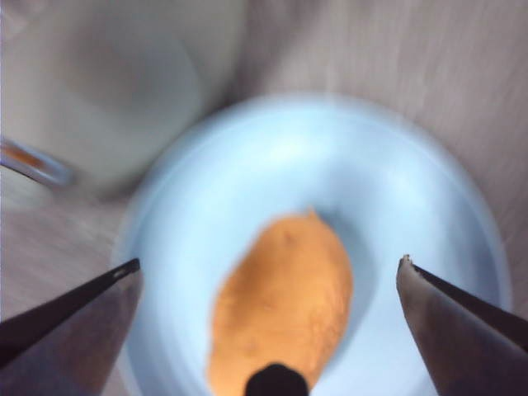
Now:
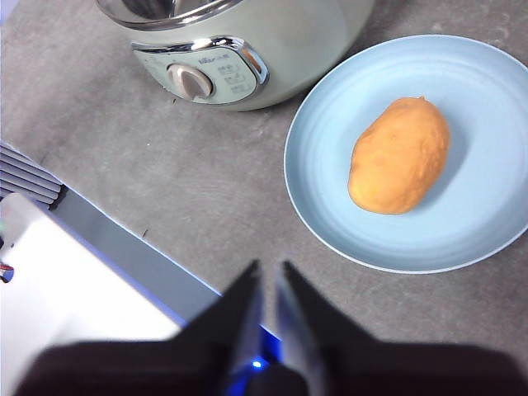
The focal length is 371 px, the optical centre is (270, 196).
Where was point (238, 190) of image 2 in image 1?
hidden
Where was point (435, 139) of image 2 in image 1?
[332, 306]
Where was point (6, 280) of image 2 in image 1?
out of view
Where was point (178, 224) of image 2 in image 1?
out of view
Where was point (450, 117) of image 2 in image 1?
[352, 227]
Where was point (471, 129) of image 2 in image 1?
[381, 247]
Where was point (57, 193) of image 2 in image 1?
out of view
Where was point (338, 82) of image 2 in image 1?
[199, 167]
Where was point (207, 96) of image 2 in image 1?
out of view
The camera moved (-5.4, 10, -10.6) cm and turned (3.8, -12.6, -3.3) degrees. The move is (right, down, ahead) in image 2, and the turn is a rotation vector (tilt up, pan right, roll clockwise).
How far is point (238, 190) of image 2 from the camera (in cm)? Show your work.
Match in image 1: hidden, so can't triangulate
Estimated depth: about 36.3 cm
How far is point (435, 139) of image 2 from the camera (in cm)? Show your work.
Match in image 1: (332, 306)
Lens distortion: small
Without the rotation = (332, 306) rotated by (-3.8, 12.6, 3.3) degrees = (415, 348)
Shift in y = 348 - 139 = 209 px
Pixels from centre = 348 - 196 = 152 px
Depth = (focal length * move down - pixels from centre * move ahead) / shift = (371 * 10 - 152 * (-10.6)) / 209 = (3710 - (-1611.2)) / 209 = 5321.2 / 209 = 25.5 cm
